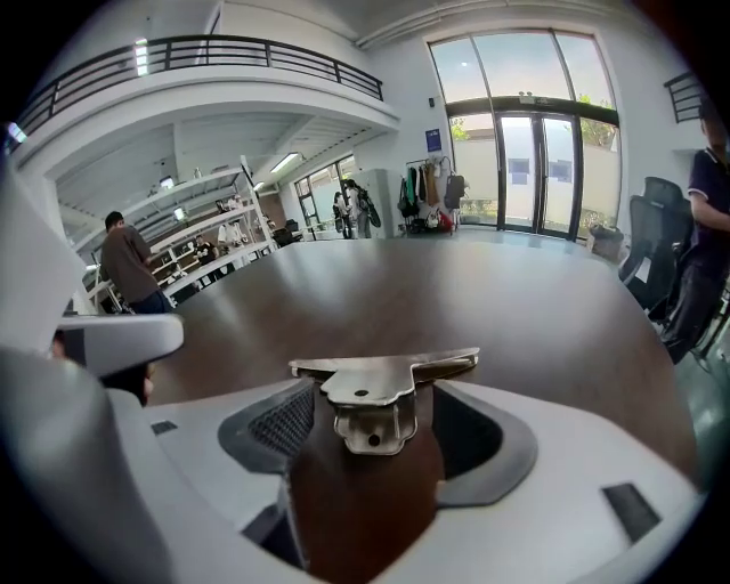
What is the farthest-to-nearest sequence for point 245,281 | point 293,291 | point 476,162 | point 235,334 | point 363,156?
1. point 363,156
2. point 476,162
3. point 245,281
4. point 293,291
5. point 235,334

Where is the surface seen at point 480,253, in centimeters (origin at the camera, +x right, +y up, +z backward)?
(22.5, 8.4, -30.8)

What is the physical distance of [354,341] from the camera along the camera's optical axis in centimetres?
18.1

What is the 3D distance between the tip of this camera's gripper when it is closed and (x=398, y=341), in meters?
0.073

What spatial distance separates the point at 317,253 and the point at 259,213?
1550 mm

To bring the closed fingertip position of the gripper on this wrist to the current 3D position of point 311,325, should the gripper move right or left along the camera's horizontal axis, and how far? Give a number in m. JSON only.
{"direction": "left", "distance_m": 0.070}

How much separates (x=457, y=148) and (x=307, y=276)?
408.4cm

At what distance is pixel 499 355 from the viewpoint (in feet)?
0.424

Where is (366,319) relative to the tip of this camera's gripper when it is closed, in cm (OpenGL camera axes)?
(0.3, 2.2, -10.3)

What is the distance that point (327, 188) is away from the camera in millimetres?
4772

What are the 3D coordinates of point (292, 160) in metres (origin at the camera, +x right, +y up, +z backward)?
(-2.053, 3.595, -3.633)

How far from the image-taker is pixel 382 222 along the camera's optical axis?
375.5cm

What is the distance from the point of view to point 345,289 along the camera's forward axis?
0.952ft

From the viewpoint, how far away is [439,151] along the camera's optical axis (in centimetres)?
257.8

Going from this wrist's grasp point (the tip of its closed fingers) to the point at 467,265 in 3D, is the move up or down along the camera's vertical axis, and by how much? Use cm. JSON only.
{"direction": "up", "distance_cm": 10.7}

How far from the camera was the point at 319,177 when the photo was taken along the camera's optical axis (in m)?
4.680

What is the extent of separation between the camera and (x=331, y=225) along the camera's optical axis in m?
5.365

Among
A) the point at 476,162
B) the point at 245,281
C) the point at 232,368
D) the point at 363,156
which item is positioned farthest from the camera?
the point at 363,156

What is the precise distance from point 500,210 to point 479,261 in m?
3.817

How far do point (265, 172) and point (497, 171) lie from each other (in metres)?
5.352

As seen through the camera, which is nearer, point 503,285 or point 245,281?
point 503,285

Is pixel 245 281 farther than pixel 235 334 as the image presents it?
Yes

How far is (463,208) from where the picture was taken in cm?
318.7

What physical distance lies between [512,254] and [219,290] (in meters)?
0.802

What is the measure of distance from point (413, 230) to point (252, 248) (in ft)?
10.318

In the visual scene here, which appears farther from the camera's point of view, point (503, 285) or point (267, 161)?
point (267, 161)

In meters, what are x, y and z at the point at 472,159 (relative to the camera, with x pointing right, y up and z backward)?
(2.019, 2.673, -2.529)
